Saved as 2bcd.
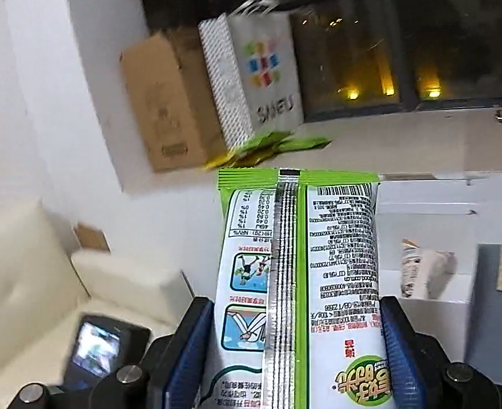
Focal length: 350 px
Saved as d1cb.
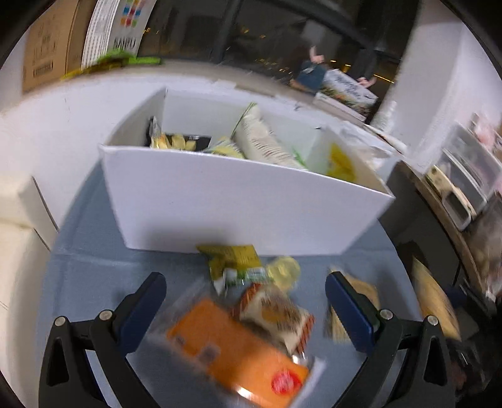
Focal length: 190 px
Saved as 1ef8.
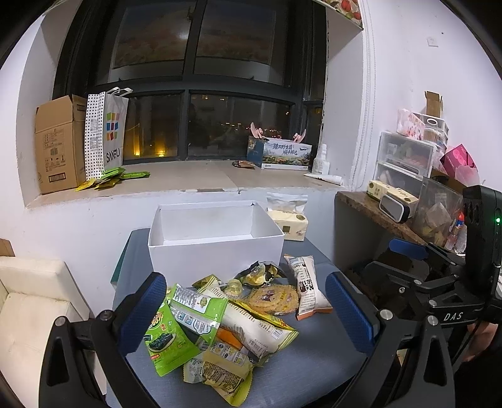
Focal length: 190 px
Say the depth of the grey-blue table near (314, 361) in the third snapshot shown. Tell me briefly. 25.3 cm from the camera.
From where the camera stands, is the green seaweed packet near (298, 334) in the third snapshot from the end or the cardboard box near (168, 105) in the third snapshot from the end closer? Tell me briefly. The green seaweed packet is the nearer one.
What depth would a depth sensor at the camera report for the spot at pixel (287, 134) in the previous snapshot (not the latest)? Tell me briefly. I'd say 31.2 cm.
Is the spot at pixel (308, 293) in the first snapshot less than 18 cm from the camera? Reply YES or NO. YES
